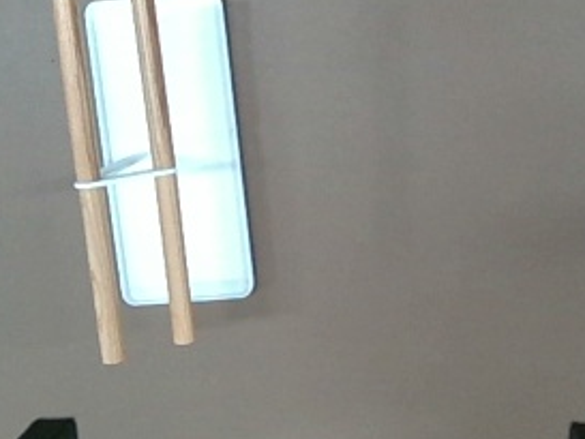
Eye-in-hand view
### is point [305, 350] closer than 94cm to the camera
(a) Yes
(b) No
a

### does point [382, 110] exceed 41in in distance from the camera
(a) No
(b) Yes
a

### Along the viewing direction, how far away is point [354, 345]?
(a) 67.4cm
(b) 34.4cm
a

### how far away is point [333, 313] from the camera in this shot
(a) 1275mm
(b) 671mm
b

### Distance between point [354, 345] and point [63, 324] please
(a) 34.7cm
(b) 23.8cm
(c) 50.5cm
b

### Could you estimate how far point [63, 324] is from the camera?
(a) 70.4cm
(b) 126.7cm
a

